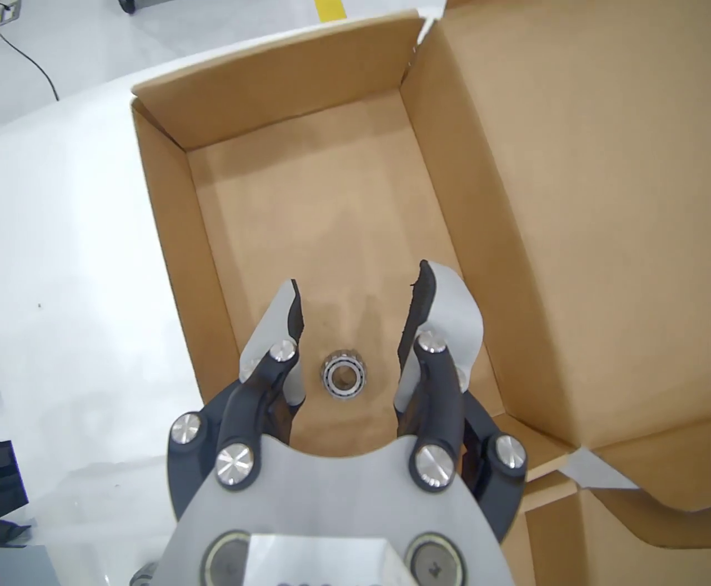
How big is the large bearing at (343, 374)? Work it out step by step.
Real size ≈ 3.8 cm
Edges: (343, 350), (343, 399)
Size in pixels = 399 - 350 = 49 px
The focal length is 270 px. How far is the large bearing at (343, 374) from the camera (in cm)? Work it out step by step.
Depth = focal length · real size / size in pixels = 270 · 3.8 / 49 = 20.9 cm
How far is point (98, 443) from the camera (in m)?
0.22
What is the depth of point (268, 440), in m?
0.06
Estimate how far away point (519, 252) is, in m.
0.17
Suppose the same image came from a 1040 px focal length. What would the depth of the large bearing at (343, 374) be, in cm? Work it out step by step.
Depth = focal length · real size / size in pixels = 1040 · 3.8 / 49 = 80.7 cm
